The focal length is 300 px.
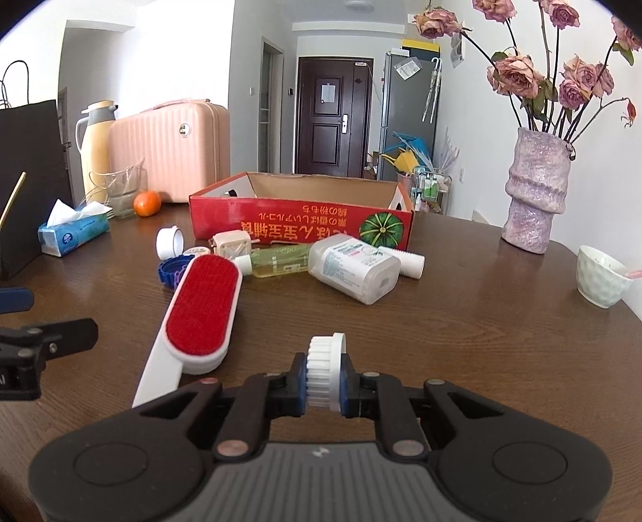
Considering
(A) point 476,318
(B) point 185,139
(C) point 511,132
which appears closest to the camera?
(A) point 476,318

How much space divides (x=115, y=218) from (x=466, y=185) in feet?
5.77

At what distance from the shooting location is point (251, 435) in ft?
0.20

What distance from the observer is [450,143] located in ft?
6.54

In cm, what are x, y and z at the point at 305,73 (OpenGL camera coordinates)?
(-25.6, 344.6, -383.4)

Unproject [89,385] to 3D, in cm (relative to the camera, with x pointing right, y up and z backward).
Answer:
(-19.2, -7.9, -18.3)

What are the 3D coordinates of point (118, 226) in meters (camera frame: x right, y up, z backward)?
(-0.426, 0.134, -0.513)

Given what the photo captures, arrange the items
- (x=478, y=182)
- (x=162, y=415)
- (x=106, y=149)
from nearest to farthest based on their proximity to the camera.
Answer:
(x=162, y=415), (x=106, y=149), (x=478, y=182)

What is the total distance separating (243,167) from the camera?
10.126 feet

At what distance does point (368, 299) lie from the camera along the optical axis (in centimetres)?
30.0

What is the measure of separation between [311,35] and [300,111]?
137.9cm

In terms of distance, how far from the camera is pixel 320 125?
4275 mm

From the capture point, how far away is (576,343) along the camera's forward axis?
0.25m

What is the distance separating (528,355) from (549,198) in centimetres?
36.9

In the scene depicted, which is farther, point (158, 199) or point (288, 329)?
point (158, 199)

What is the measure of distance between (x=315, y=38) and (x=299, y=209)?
192.96 inches

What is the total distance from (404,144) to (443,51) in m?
1.12

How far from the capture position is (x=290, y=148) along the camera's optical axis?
14.298 ft

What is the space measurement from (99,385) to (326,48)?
16.721ft

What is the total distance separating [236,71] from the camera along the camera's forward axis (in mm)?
2294

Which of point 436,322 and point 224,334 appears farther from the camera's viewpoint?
point 436,322

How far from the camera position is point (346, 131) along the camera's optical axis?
425.4 cm

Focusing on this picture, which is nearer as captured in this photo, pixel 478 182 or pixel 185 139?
pixel 185 139
